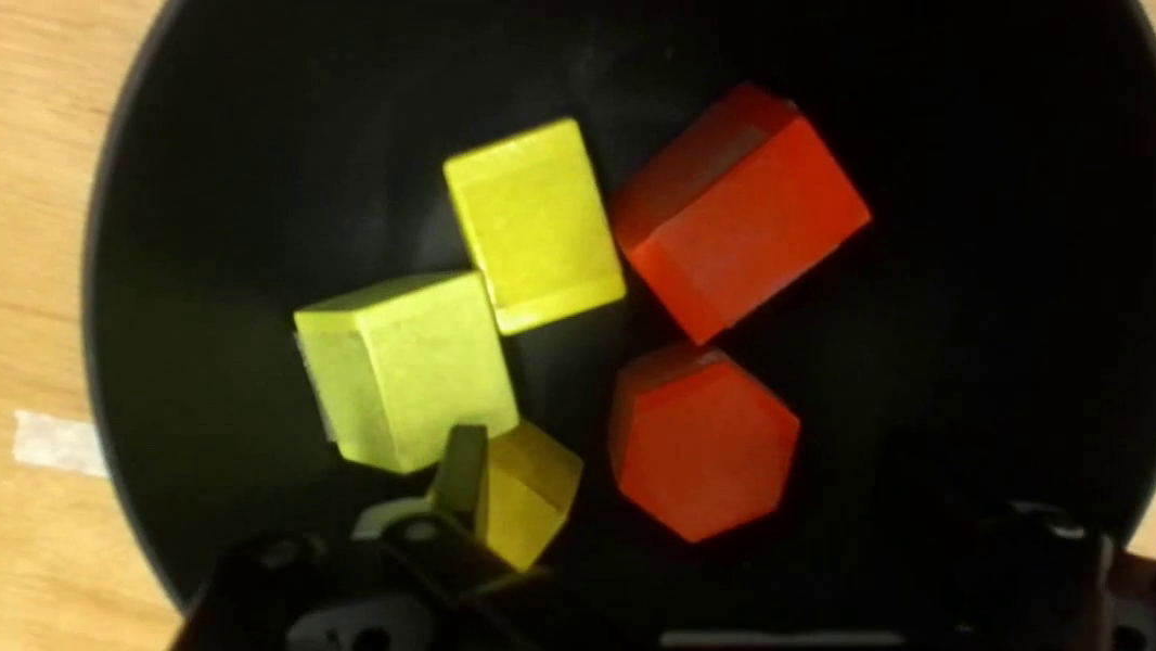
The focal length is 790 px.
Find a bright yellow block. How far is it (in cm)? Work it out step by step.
Position in the image: (537, 226)
Opposite edges: (506, 138), (567, 317)
Size in pixels = √((567 - 506)² + (317 - 138)²) = 189 px
Actual size ≈ 3.8 cm
Distance from the camera = focal length · actual size / size in pixels = 790 · 3.8 / 189 = 15.9 cm
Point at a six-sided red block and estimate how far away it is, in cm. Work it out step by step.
Position in the image: (708, 449)
Opposite edges: (643, 509), (751, 374)
Size in pixels = √((751 - 643)² + (509 - 374)²) = 173 px
Actual size ≈ 3.7 cm
Distance from the camera = focal length · actual size / size in pixels = 790 · 3.7 / 173 = 16.9 cm
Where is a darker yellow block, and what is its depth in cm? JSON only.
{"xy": [535, 493], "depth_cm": 16.8}
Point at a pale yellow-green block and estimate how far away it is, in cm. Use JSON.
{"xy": [433, 374], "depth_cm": 16.1}
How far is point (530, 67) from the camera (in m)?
0.172
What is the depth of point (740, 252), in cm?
15.0
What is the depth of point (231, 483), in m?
0.147
